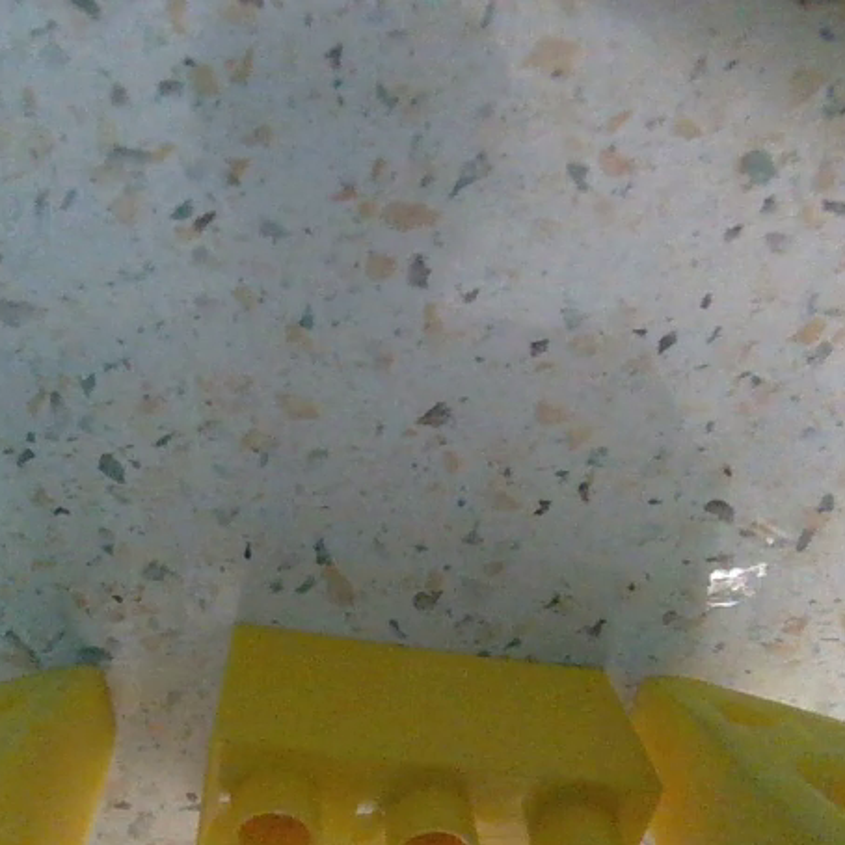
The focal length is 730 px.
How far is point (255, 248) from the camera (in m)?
0.071
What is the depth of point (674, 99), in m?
0.067
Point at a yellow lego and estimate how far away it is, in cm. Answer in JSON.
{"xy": [376, 767], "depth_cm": 7.3}
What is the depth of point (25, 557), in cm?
8.4
